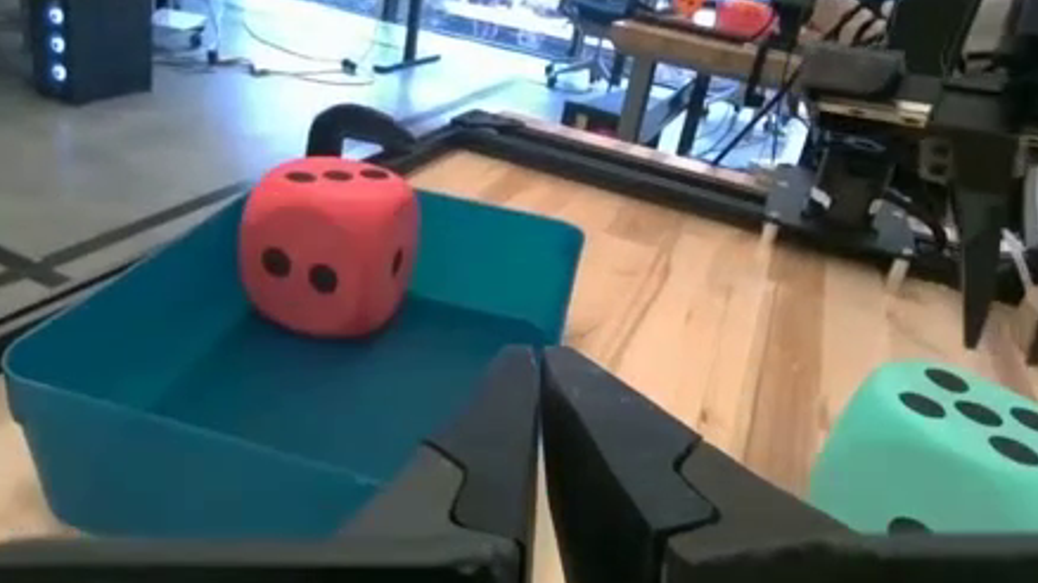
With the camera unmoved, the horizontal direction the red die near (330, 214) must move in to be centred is right.
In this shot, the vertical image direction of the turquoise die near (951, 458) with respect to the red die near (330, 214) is down.
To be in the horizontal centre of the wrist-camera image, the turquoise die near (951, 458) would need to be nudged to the left.
